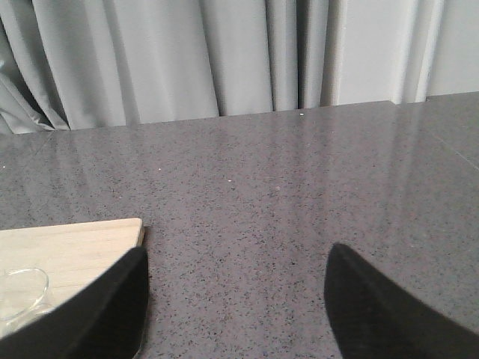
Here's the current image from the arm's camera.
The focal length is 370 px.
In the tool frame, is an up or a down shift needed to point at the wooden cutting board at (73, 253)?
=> down
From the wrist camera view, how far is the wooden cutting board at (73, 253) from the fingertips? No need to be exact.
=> 33 centimetres
